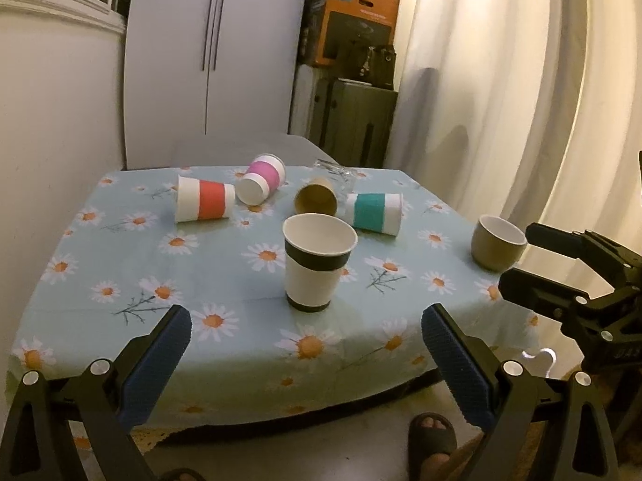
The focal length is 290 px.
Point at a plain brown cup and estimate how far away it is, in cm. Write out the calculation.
Position in the image: (316, 196)
Opposite edges: (296, 194), (336, 197)
Size in pixels = sqrt((336 - 296)**2 + (197 - 194)**2) = 40 px
Physical size ~ 6.4 cm
Depth = focal length * physical size / size in pixels = 290 * 6.4 / 40 = 46.4 cm
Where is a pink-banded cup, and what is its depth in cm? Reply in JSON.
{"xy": [261, 184], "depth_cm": 47.7}
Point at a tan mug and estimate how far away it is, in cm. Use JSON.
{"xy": [497, 242], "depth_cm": 38.4}
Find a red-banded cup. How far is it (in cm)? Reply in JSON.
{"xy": [205, 205], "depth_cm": 40.8}
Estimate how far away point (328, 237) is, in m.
0.287
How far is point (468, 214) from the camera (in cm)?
102.8
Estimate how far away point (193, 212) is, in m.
0.404
